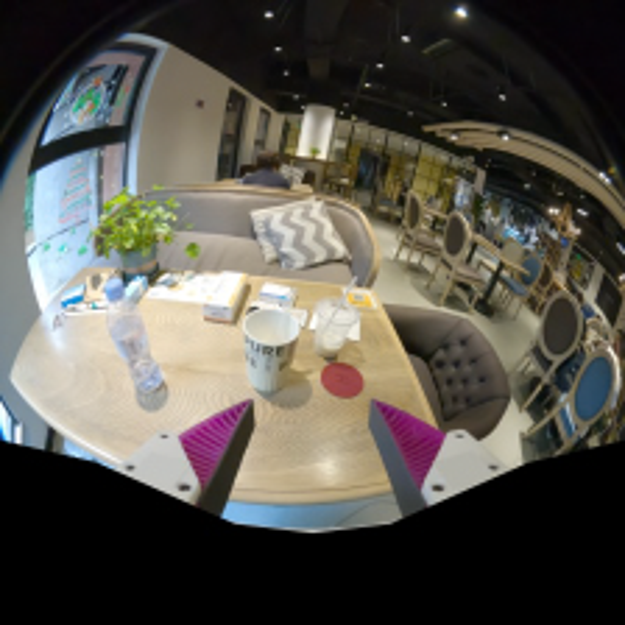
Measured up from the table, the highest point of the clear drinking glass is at 10 cm.
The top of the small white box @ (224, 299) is 5 cm above the table.
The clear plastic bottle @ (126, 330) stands 21 cm high.
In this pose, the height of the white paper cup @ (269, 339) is 13 cm.
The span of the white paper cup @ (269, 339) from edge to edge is 7 cm.
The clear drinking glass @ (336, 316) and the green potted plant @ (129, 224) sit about 61 cm from each other.
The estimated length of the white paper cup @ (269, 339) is 14 cm.
